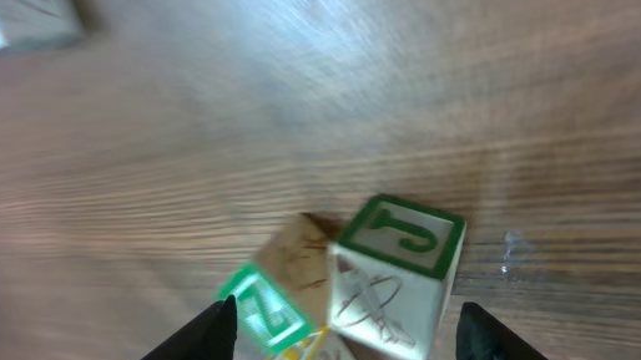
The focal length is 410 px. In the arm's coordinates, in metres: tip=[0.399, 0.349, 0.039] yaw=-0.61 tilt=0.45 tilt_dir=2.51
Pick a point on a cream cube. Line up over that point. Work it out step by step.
Cream cube: at (395, 249)
Spot straight below the gripper: (369, 286)
Gap right in the image: about 0.005 m
Gap up in the image: about 0.009 m
Image right, in the arm's axes = (cos(yaw), sin(yaw)) = (cos(-0.61), sin(-0.61)) = (0.820, -0.573)
Image up, in the arm's axes = (-sin(yaw), cos(yaw)) = (0.573, 0.820)
Move = gap right * image right + gap up * image up = 0.005 * (0.820, -0.573) + 0.009 * (0.573, 0.820) = (0.009, 0.005) m
Goal = tip + move = (0.399, 0.349) + (0.009, 0.005) = (0.408, 0.354) m
Distance to move = sqrt(0.009^2 + 0.005^2) = 0.010 m
Lined up to begin with (within 0.02 m)? 0.010 < 0.02, so yes
